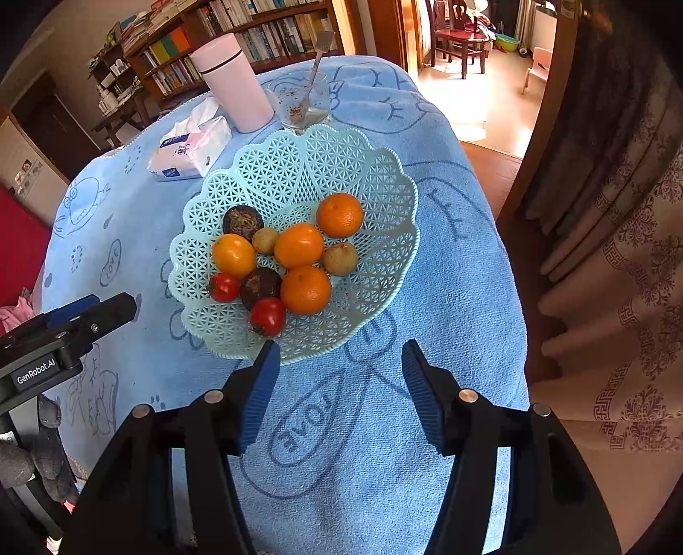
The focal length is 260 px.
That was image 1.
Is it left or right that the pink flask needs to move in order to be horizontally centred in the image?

Right.

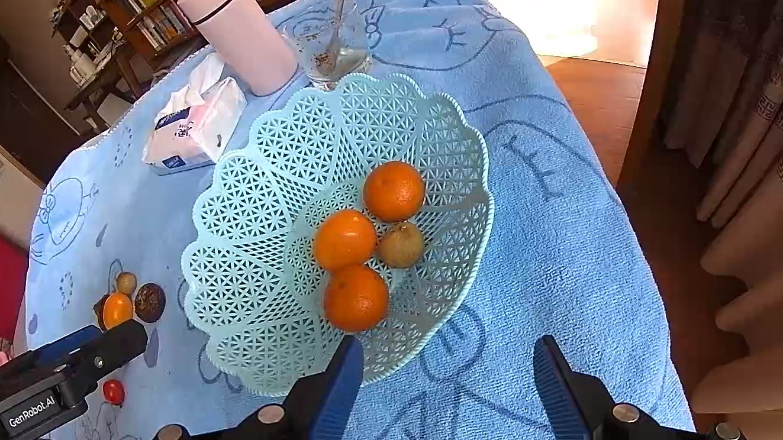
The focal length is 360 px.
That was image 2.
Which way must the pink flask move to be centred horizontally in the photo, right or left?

Right.

